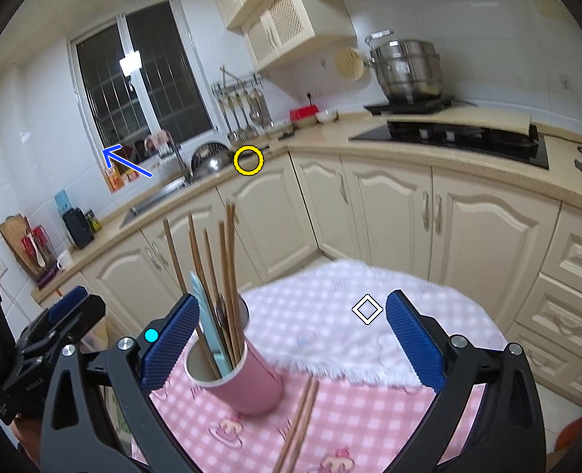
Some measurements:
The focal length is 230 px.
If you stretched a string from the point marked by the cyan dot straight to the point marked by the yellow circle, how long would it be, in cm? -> 114.8 cm
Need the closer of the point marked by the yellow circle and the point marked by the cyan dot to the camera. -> The point marked by the cyan dot
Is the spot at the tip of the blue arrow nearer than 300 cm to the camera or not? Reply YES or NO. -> YES
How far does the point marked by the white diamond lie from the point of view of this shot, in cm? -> 33.2 cm
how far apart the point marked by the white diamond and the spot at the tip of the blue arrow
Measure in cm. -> 180.6 cm
